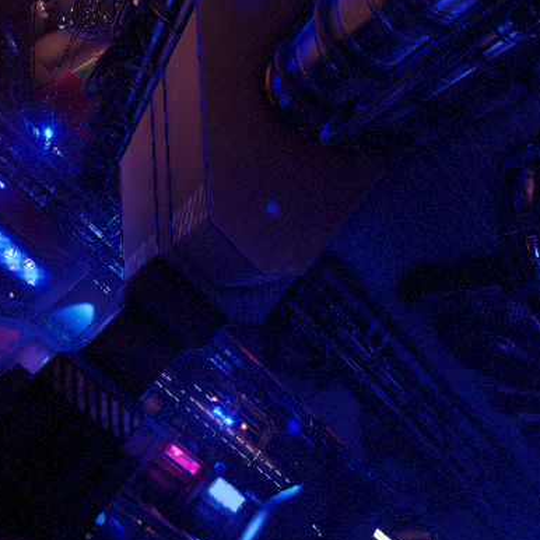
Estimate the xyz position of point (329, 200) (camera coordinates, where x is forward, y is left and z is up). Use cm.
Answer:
(1109, -147, 165)

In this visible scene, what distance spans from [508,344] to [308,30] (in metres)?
10.3

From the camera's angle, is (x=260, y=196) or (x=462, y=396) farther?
(x=462, y=396)

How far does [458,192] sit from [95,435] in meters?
11.6

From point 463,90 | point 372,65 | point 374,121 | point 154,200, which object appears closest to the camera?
point 372,65

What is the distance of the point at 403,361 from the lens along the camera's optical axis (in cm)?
1959

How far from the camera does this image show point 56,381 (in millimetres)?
11702

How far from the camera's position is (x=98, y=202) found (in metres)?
29.6

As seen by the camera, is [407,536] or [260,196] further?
[407,536]

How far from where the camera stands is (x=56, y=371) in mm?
11737

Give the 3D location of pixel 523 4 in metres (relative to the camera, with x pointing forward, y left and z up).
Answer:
(7.14, -3.93, 4.06)

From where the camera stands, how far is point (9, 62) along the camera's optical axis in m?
39.3

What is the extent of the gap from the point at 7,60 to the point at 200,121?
37.8m

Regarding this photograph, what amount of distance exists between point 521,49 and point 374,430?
17.0m

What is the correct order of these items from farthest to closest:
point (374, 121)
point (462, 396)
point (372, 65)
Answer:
point (462, 396), point (374, 121), point (372, 65)

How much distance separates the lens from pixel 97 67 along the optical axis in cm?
1650

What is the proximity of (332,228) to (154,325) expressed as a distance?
627 cm

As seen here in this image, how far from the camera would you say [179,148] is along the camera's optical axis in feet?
37.8

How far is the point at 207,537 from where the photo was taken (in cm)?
3650

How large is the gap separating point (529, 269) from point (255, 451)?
40.3 meters

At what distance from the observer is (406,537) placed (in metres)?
37.6

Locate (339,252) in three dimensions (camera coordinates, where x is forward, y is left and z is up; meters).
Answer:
(17.28, -2.69, 0.61)

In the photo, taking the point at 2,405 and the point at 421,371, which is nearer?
the point at 2,405
